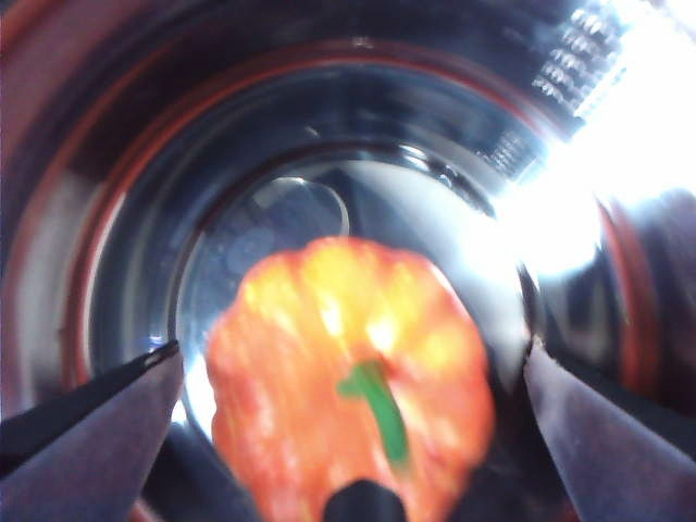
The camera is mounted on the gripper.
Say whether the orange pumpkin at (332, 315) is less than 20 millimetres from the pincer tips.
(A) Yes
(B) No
B
